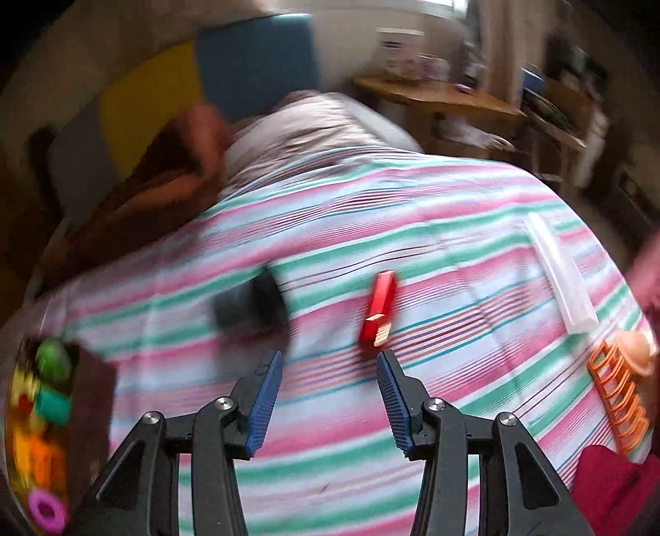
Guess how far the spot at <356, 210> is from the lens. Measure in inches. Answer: The depth is 11.1 inches.
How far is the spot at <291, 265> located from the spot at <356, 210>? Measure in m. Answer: Roughly 0.102 metres.
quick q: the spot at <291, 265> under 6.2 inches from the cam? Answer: no
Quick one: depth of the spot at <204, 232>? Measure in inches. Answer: Around 11.5 inches.
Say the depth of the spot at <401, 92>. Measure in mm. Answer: 581 millimetres or so.
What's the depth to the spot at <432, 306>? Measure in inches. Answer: Maybe 8.1 inches.
